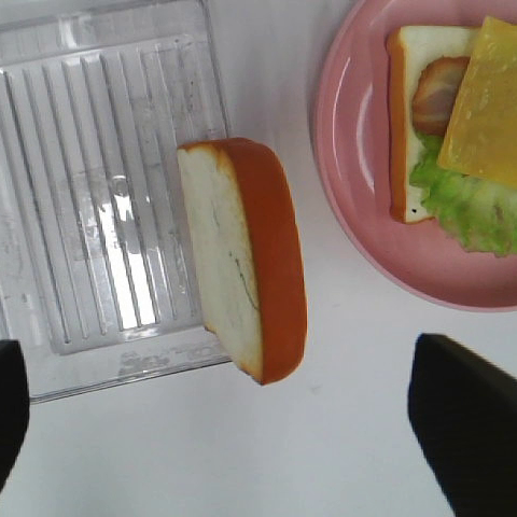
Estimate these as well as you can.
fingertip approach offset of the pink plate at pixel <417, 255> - 191 mm
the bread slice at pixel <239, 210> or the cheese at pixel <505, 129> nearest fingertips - The bread slice
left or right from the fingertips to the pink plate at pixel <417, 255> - Right
